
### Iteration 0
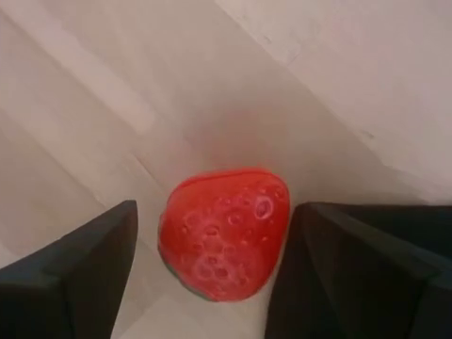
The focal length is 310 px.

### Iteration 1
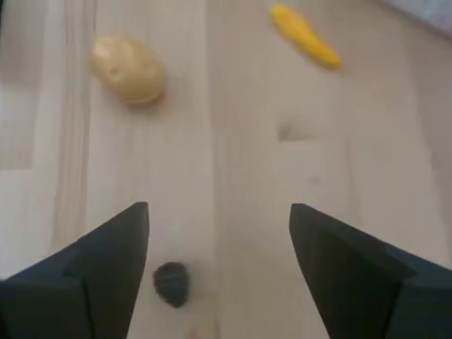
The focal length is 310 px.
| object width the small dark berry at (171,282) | 2.2 centimeters |

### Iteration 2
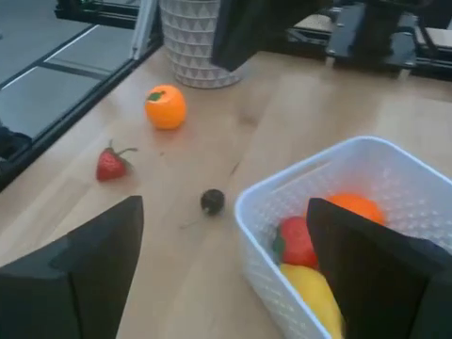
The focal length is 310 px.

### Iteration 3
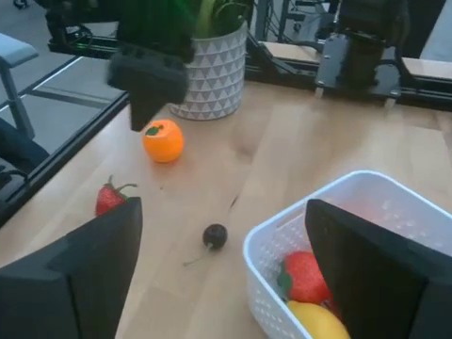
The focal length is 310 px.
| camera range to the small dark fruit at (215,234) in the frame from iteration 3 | 29.8 centimeters |
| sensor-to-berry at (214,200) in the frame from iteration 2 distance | 29.8 centimeters |
